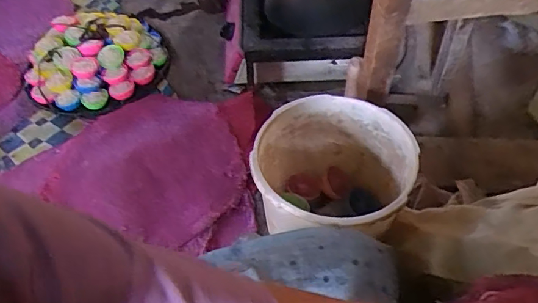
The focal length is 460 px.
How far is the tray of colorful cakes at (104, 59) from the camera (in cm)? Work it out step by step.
Edges: (23, 73), (168, 72)
Actual size ≈ 34.3 cm
Size in the image = √((168 − 23)² + (73 − 72)²) = 145 px
Depth = focal length × actual size ÷ size in the image = 460 × 34.3 ÷ 145 = 108.8 cm
